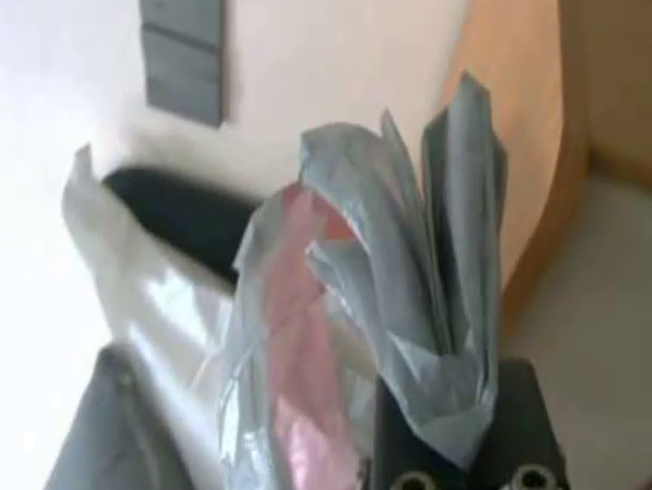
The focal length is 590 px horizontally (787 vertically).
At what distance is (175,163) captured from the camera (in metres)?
0.800

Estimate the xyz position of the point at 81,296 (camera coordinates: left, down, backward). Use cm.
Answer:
(39.3, 6.4, -101.9)

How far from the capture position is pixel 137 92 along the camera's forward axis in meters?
0.742

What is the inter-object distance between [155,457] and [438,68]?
18.72 inches

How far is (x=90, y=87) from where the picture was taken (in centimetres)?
75.3

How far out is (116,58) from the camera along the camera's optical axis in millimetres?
719

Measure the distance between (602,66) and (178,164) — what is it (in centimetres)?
62.6

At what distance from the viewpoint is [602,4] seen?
279 millimetres

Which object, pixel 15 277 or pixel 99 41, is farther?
pixel 15 277

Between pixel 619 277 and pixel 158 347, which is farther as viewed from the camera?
pixel 158 347

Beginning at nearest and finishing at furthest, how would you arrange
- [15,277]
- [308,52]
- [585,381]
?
[585,381] < [308,52] < [15,277]

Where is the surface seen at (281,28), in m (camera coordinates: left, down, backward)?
(0.044, -0.172, -0.646)

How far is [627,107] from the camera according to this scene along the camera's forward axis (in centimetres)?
24.6

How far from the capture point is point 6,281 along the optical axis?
103.0 centimetres

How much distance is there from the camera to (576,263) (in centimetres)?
26.9

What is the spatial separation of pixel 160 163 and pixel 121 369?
8.01 inches

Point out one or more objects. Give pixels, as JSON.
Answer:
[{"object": "grey folds", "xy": [433, 275]}]

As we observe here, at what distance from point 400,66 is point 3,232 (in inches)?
25.81
